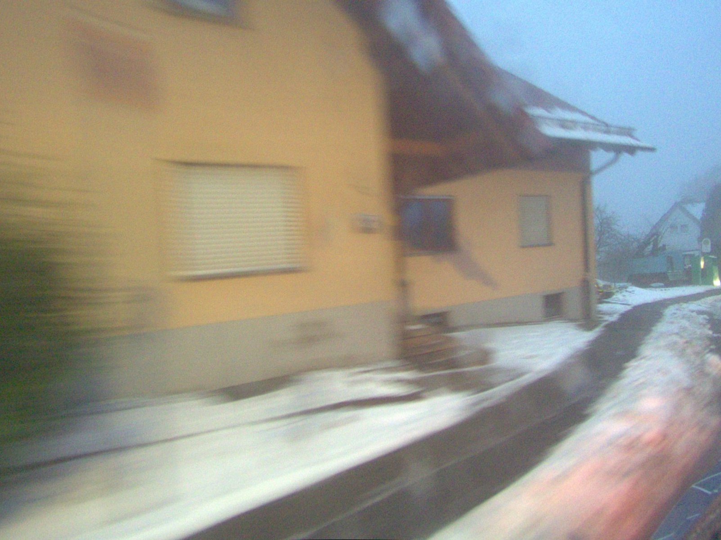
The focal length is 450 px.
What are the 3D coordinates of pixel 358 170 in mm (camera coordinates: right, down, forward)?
(-25, -1261, 5890)

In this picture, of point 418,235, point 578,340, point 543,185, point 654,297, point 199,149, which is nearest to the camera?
point 199,149

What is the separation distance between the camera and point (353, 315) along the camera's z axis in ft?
19.2

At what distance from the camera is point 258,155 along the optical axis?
17.1ft

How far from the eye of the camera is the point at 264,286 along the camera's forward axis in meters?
5.25

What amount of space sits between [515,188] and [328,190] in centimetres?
680

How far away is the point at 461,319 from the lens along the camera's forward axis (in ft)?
33.0

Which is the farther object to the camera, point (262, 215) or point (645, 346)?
point (645, 346)

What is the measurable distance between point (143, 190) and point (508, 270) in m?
8.61

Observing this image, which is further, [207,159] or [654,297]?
[654,297]

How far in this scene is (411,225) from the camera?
9495mm

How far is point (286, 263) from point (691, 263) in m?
37.7

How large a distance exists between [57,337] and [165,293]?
1.04 meters

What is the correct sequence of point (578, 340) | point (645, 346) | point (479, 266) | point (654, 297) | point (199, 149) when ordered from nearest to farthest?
point (199, 149), point (645, 346), point (578, 340), point (479, 266), point (654, 297)

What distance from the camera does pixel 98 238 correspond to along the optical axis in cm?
439

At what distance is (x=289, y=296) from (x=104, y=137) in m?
2.54

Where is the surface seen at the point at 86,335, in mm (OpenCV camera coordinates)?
(-2707, 630, 4347)

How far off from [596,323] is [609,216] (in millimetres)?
24511

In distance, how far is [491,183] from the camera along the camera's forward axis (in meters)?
10.5

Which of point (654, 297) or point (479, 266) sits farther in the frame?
point (654, 297)

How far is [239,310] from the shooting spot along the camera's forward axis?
5.10 metres

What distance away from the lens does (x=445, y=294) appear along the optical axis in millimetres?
9878

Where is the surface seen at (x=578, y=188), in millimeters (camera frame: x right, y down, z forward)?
(5825, -2111, 12126)
